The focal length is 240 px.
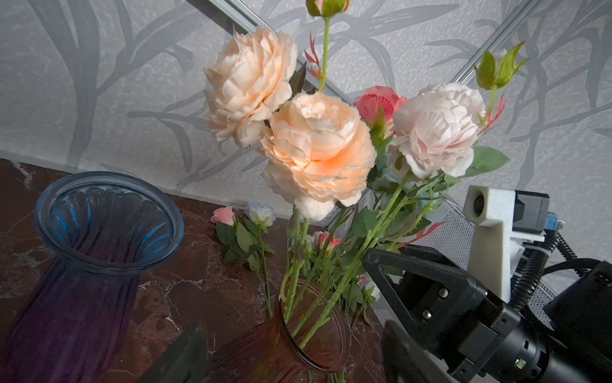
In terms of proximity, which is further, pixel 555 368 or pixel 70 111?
pixel 70 111

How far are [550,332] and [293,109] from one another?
10.60 inches

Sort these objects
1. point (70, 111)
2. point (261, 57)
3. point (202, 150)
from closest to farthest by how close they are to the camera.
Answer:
1. point (261, 57)
2. point (70, 111)
3. point (202, 150)

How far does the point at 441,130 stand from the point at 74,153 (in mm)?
609

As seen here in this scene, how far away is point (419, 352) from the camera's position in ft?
0.251

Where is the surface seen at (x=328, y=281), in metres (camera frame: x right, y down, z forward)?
(0.026, 0.100, 0.291)

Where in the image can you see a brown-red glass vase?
(285, 355)

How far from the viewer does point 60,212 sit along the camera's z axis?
17.8 cm

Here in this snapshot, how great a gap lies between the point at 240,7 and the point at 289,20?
117 millimetres

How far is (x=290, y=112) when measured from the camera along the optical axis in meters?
0.140

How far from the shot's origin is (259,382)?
10.42 inches

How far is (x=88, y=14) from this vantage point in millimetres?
351

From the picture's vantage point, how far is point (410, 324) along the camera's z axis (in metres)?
0.202

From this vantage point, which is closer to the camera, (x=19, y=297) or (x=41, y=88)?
(x=19, y=297)

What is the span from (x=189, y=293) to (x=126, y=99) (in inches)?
13.93

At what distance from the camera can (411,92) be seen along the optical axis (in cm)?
76.6

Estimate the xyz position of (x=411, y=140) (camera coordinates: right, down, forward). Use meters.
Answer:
(0.086, -0.039, 0.208)

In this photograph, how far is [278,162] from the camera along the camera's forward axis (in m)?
0.143
